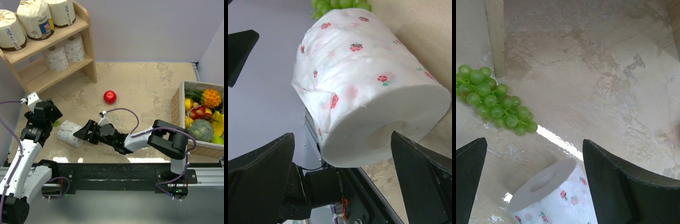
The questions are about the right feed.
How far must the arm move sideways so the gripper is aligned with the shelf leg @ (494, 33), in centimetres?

3.8 cm to the left

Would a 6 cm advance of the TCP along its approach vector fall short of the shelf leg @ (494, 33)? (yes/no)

yes

